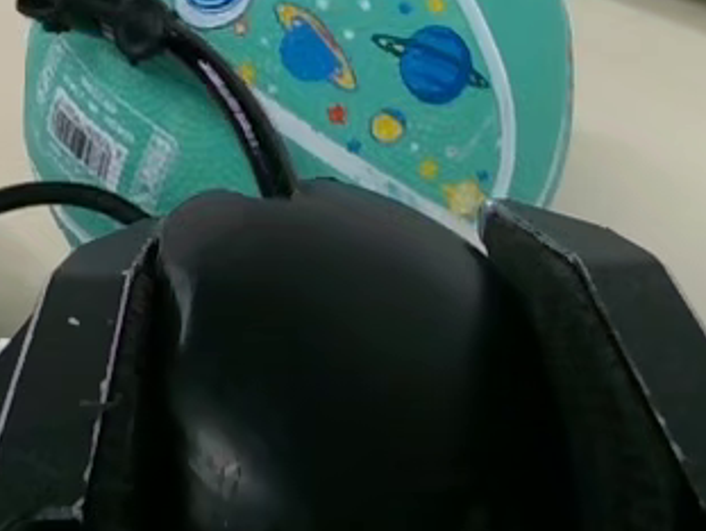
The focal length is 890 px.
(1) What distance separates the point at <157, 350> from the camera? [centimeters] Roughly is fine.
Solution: 7 centimeters
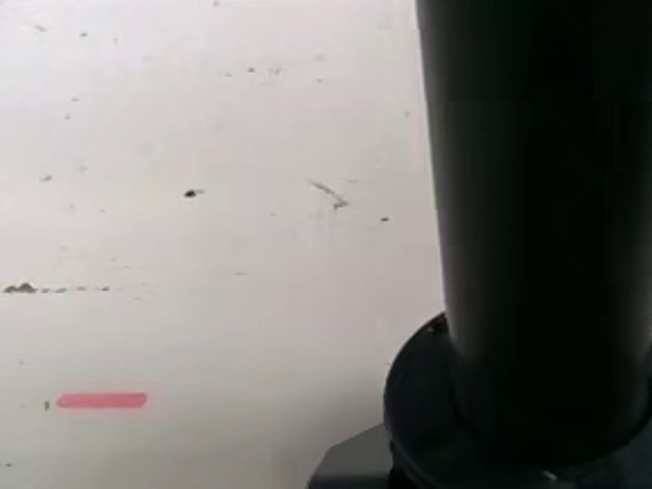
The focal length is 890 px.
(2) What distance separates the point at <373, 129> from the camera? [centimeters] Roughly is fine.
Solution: 16 centimeters
